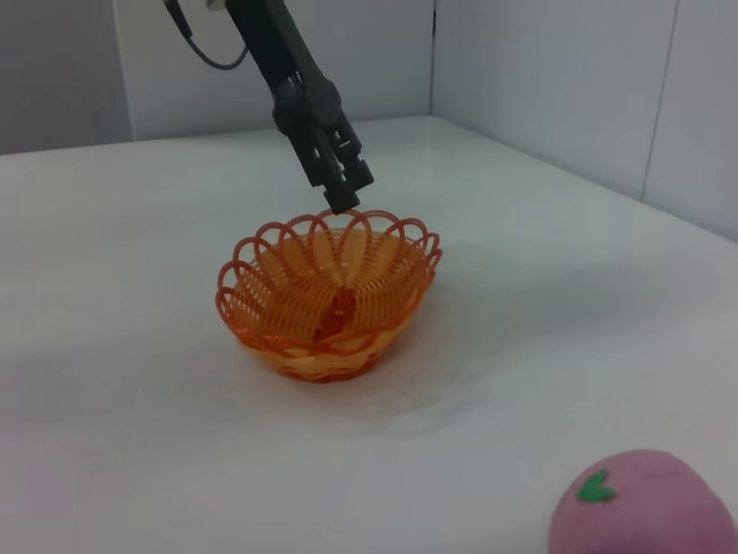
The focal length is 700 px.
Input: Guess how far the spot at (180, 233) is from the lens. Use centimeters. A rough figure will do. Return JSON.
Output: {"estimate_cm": 58}
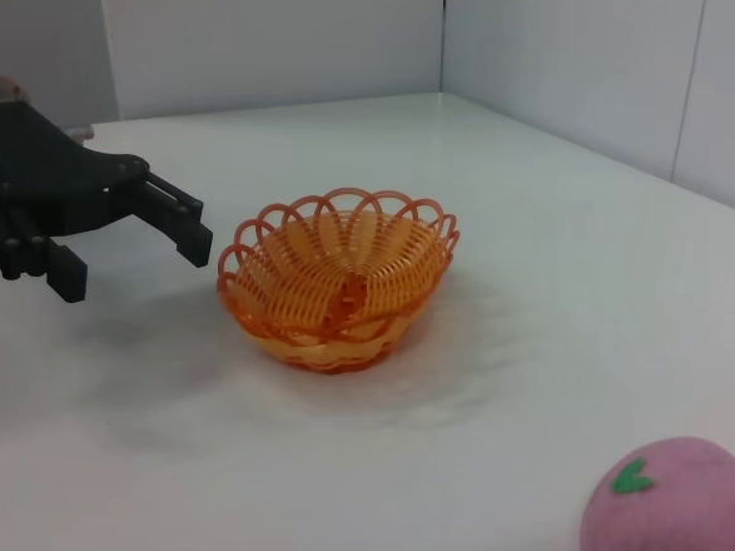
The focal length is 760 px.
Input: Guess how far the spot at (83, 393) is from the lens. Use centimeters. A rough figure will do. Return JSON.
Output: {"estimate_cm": 37}
